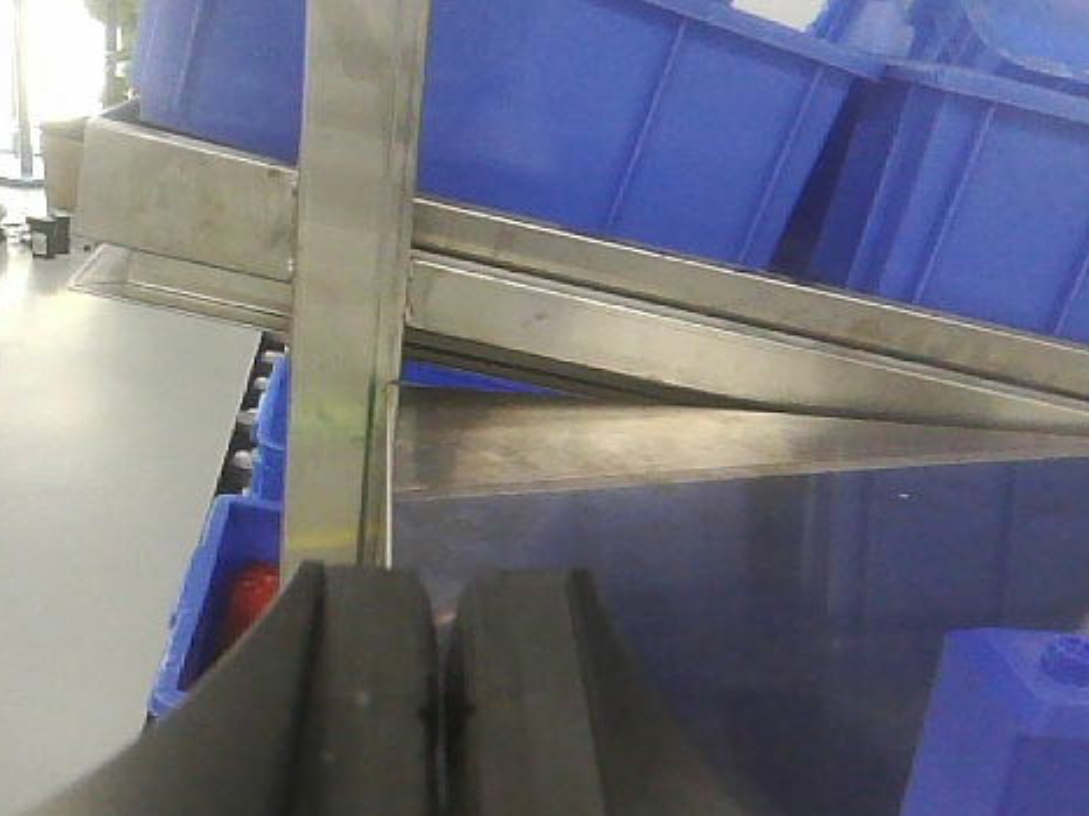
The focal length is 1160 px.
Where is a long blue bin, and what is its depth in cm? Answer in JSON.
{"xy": [1001, 201], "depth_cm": 72.1}
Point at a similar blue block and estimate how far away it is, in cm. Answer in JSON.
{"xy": [1048, 779], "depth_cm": 26.9}
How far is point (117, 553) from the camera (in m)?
1.846
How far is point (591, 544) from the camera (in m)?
0.487
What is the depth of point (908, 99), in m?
0.714
